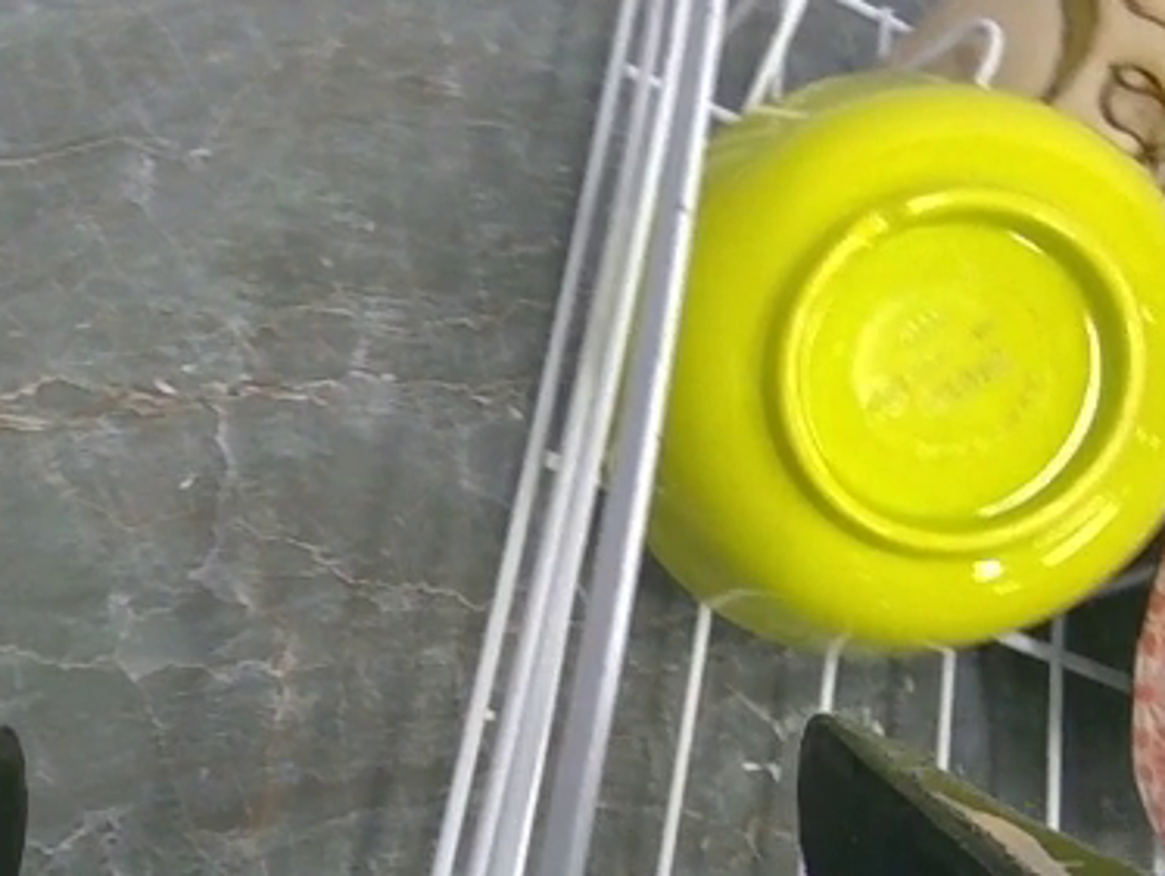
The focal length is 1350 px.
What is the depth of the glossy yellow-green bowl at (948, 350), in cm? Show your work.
Physical size ≈ 9.3 cm
Edge pixels: (905, 646), (986, 90)
Apparent size = sqrt((986 - 905)^2 + (646 - 90)^2) = 562 px
Depth = focal length * physical size / apparent size = 1350 * 9.3 / 562 = 22.3 cm
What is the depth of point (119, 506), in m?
0.270
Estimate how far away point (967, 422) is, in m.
0.218
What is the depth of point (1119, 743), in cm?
33.5
